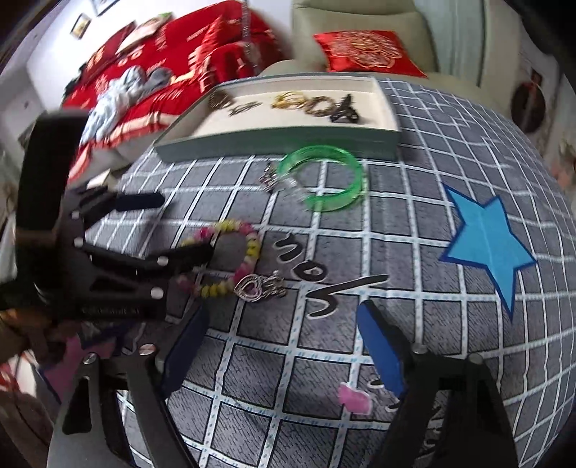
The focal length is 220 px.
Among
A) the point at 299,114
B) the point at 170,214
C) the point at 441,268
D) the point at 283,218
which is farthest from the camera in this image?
the point at 299,114

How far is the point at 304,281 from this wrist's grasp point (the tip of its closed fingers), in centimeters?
2.3

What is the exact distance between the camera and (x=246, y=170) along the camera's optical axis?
21.4cm

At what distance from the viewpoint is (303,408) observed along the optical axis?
0.331 feet

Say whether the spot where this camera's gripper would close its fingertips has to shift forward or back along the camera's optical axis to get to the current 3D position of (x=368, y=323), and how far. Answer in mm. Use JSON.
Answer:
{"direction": "back", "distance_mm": 36}

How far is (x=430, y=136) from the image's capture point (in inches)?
8.14

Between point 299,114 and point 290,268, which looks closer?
point 290,268

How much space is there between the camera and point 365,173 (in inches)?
7.30

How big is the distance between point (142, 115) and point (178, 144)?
105.7 centimetres

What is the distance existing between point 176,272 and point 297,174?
0.135 meters

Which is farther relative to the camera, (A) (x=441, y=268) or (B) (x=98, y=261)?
(A) (x=441, y=268)

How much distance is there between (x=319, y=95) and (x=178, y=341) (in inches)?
14.37

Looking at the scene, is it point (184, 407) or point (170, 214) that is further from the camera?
point (170, 214)

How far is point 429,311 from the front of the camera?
11.5 centimetres

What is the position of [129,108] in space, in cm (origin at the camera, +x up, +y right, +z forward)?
(82.7, -92.3, 90.2)

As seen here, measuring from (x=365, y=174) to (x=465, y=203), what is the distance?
0.339 ft

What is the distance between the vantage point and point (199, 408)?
0.106m

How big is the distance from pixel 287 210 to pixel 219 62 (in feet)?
2.876

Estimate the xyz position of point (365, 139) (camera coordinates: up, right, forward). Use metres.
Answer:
(0.098, 0.077, 0.177)

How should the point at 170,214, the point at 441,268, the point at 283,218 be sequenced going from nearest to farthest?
the point at 441,268 → the point at 283,218 → the point at 170,214

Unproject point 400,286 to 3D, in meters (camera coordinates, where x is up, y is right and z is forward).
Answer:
(-0.027, 0.078, 0.129)

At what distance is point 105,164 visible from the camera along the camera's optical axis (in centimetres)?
112.2

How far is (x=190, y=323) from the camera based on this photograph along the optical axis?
8.6 centimetres

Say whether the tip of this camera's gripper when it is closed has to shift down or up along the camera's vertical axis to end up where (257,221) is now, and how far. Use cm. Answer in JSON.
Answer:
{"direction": "up", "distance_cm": 5.6}

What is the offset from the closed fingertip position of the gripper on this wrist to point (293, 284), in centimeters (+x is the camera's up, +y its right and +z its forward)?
(1.1, 0.6, 1.4)

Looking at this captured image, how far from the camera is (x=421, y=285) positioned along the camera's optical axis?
0.413 ft

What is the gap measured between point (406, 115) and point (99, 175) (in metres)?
1.858
